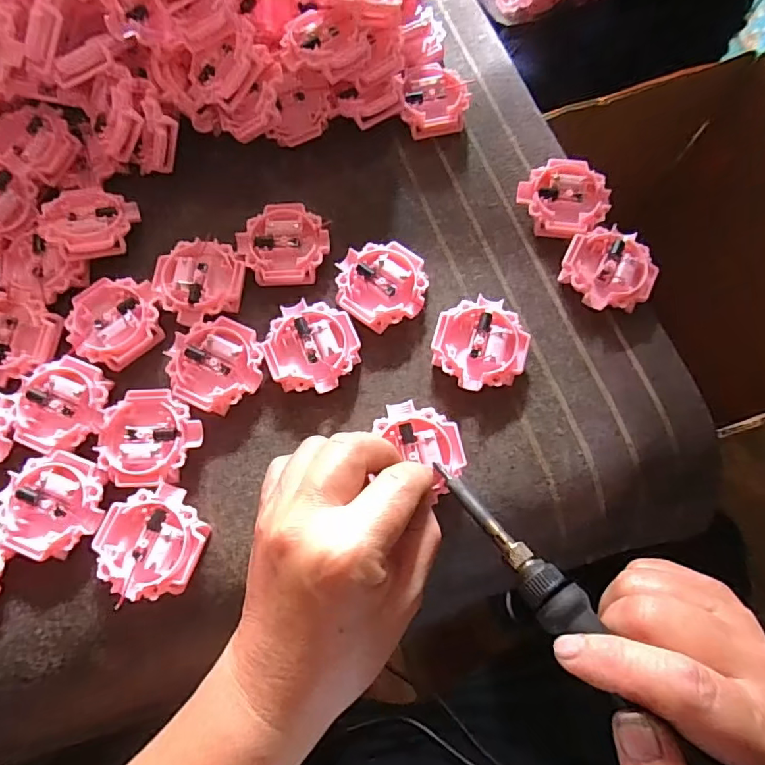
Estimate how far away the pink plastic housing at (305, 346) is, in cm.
29.8
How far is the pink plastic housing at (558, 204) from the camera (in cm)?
32.9
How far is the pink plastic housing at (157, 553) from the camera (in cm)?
26.6
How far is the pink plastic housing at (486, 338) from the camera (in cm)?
29.9
